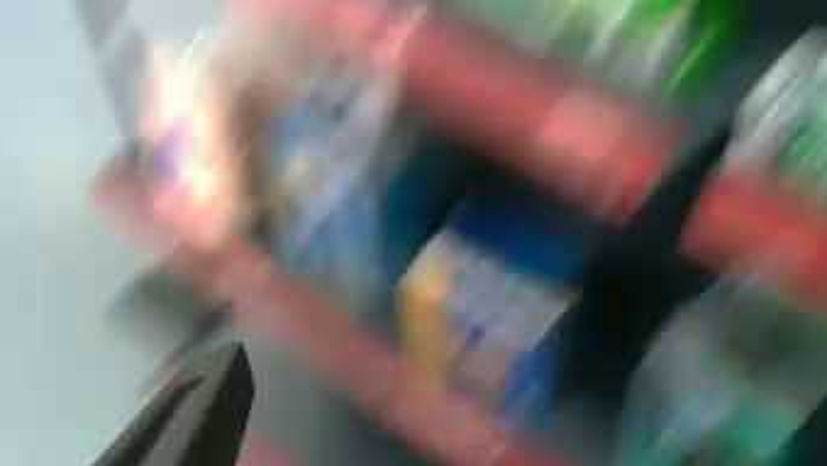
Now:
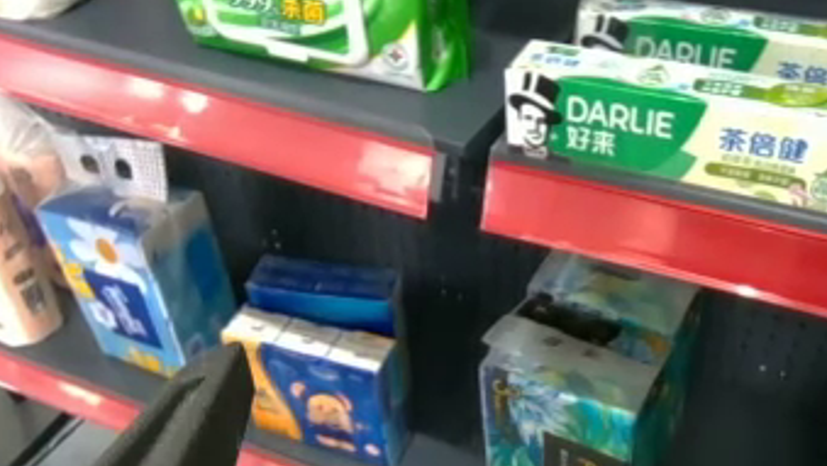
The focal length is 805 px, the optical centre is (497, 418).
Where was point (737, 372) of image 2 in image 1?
out of view
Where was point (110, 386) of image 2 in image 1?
[287, 299]
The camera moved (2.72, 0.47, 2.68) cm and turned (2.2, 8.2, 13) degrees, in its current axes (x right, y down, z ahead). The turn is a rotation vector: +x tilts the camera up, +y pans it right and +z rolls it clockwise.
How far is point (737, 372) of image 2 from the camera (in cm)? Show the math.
Same point in image 1: out of view, so can't triangulate
Depth: about 86.2 cm
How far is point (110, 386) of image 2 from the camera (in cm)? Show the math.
Same point in image 1: (287, 299)
Lens distortion: small
Corrected for the turn = (287, 299) rotated by (-2.2, -8.2, -13) degrees = (141, 391)
Disparity in x = 141 - 110 = 31 px
Pixels from centre = 141 - 497 = -356 px
Depth = (focal length * move right - pixels from centre * move ahead) / disparity = (805 * 2.72 - (-356) * 2.68) / 31 = (2189.6 - (-954.08)) / 31 = 3143.68 / 31 = 101.4 cm
